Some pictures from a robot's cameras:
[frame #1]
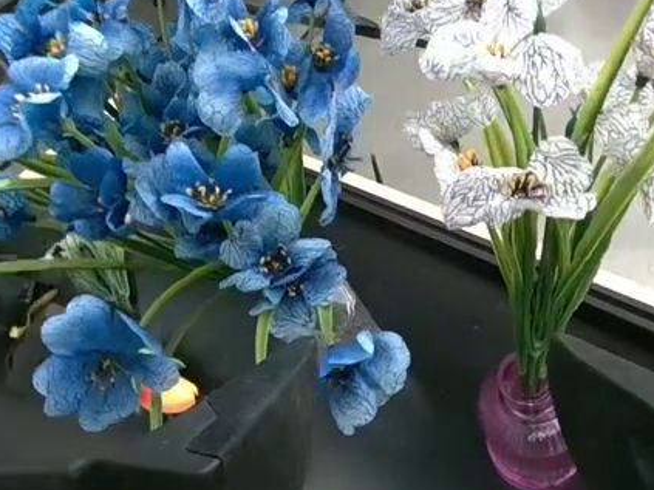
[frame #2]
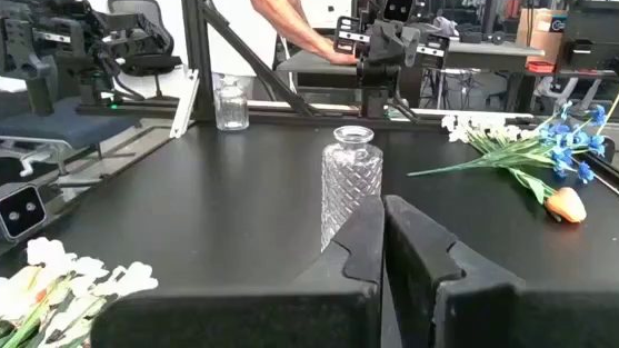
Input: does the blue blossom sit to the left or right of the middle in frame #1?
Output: Left.
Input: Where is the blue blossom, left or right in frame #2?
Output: Right.
